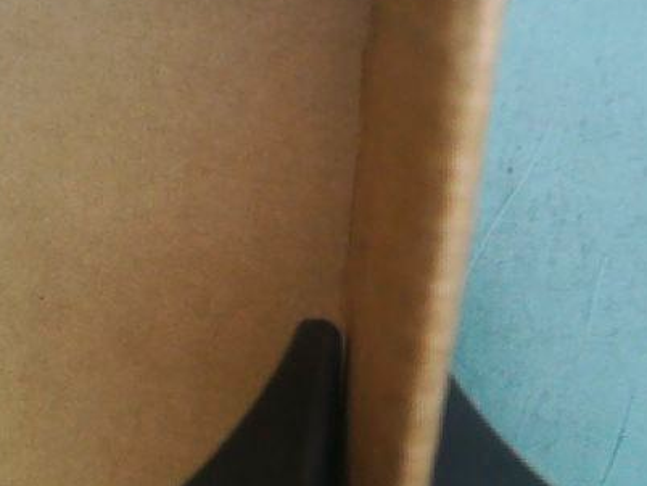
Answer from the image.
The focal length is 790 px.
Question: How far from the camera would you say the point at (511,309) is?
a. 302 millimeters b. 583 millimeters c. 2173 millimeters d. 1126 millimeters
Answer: a

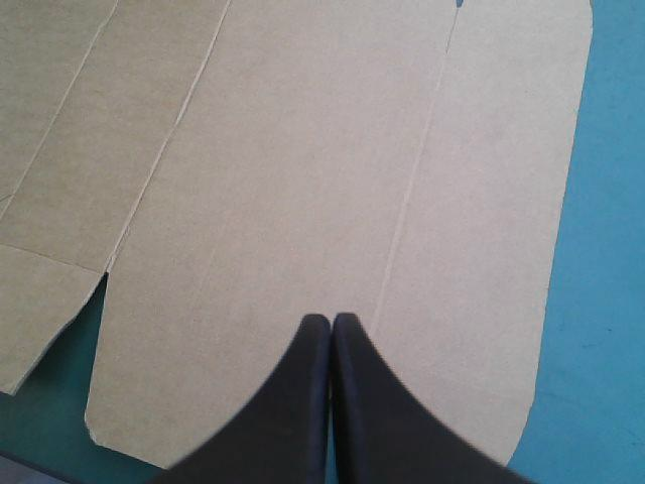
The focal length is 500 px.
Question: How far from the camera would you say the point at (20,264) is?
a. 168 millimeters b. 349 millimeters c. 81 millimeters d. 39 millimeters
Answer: b

